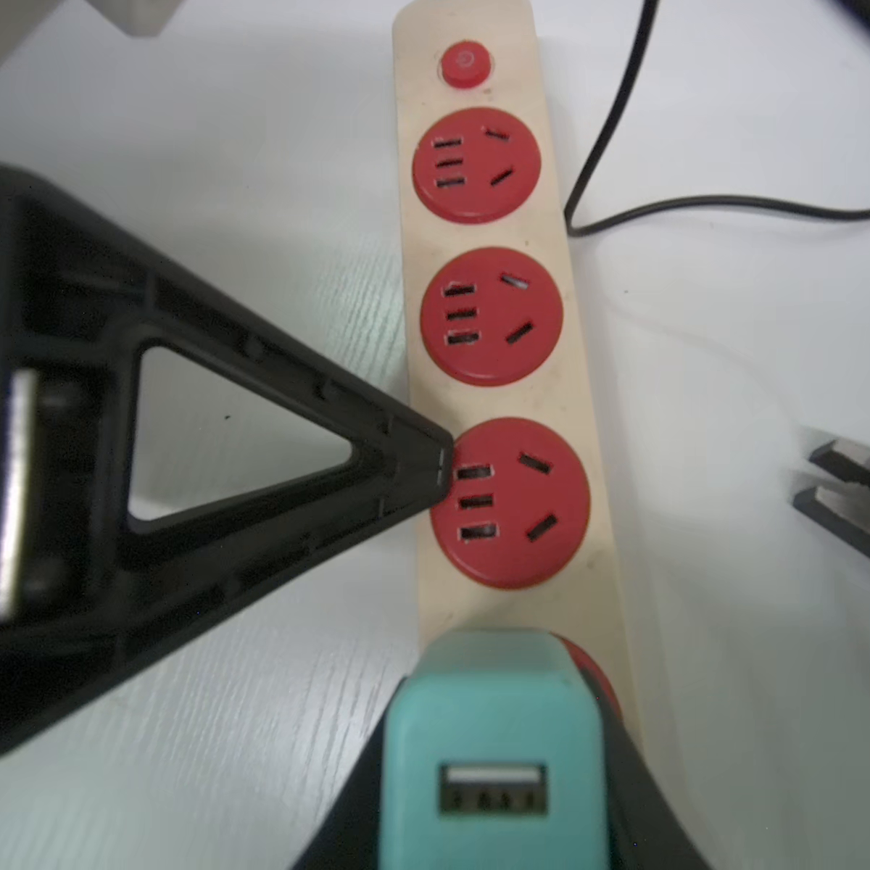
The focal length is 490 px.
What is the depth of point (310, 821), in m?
0.123
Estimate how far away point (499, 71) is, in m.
0.142
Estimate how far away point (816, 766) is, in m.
0.115
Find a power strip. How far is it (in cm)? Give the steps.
Position in the image: (495, 342)
Edges: (410, 385), (587, 362)
Span in pixels = √((587 − 410)² + (385 − 362)²) = 178 px
Real span ≈ 4.4 cm
Depth = focal length × real span / span in pixels = 490 × 4.4 / 178 = 12.1 cm
